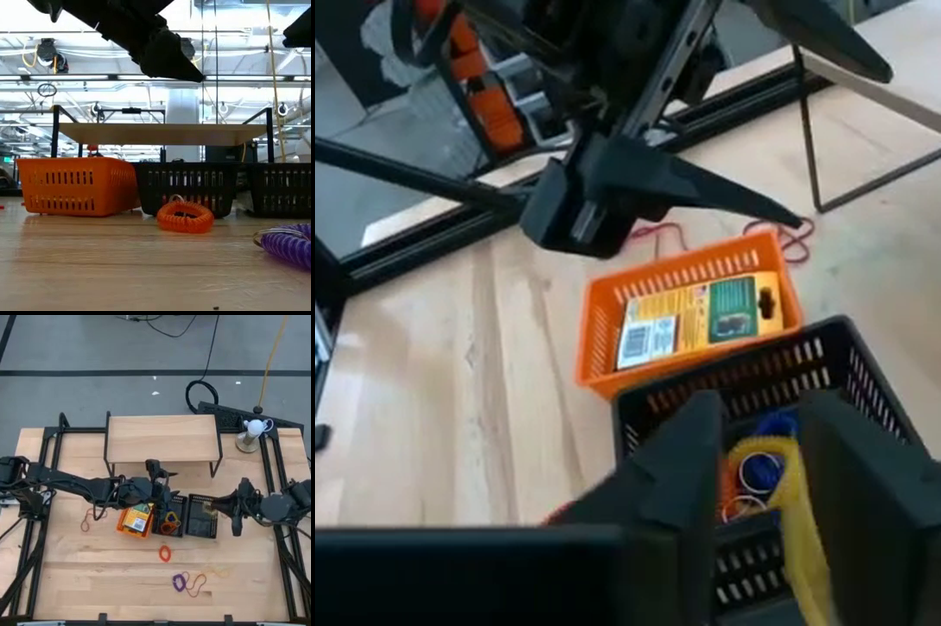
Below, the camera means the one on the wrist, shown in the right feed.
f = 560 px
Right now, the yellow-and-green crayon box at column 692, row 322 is 29 cm from the gripper tips.
